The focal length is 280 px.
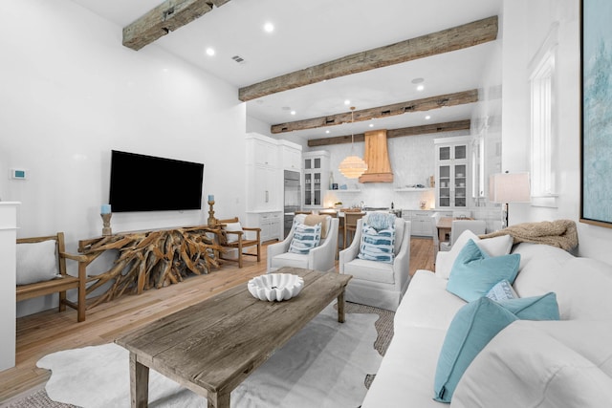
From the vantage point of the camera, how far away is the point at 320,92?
17.6 ft

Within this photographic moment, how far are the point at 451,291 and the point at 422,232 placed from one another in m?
5.68

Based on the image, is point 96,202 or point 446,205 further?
point 446,205

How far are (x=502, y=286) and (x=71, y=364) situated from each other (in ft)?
8.73

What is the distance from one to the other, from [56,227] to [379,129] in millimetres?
7119

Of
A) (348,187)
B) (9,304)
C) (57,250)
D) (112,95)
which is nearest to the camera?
(9,304)

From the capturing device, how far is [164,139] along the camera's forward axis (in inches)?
154

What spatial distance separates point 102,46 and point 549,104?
4515mm

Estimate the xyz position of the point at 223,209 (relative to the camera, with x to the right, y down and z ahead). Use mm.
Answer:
(-1416, 98, 4828)

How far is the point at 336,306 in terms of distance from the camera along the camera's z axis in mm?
2732

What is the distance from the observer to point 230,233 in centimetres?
441

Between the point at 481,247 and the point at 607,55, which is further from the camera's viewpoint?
the point at 481,247

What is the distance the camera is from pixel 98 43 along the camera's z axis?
10.5 ft

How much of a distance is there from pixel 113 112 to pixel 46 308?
2.19m

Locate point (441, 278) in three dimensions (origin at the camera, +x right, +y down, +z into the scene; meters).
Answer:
(1.12, 0.62, 2.34)

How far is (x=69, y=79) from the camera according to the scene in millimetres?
2941

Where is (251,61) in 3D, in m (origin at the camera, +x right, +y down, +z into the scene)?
(-0.81, -2.13, 4.22)

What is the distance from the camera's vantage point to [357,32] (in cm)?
348

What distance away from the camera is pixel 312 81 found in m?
4.41

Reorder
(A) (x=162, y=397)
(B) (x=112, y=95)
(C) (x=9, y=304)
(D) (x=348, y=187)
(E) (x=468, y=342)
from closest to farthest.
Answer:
(E) (x=468, y=342) < (A) (x=162, y=397) < (C) (x=9, y=304) < (B) (x=112, y=95) < (D) (x=348, y=187)

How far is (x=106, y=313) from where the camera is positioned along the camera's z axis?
2.64 m

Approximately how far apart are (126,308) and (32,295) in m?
0.78
